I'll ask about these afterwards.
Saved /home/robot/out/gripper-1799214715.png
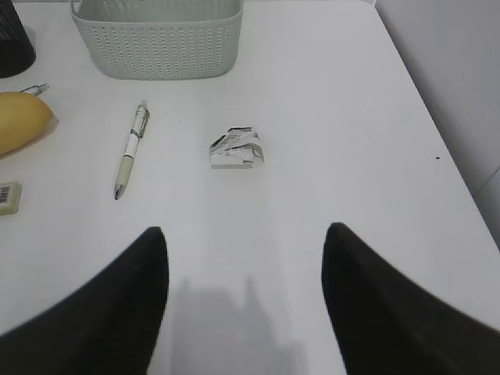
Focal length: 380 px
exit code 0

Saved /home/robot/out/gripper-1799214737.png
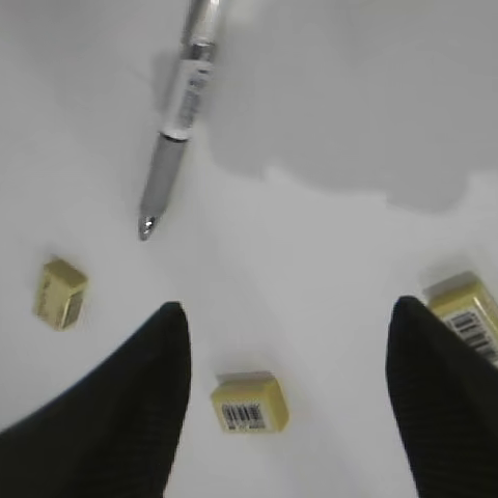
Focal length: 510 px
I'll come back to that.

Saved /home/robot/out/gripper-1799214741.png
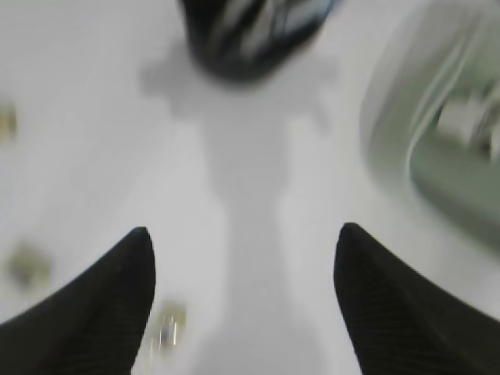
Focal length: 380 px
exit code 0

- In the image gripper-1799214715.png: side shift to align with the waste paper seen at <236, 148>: left by 0.007 m
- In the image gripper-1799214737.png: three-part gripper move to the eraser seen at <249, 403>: left by 0.017 m, down by 0.093 m, forward by 0.078 m
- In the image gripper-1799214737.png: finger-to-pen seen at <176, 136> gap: 0.123 m
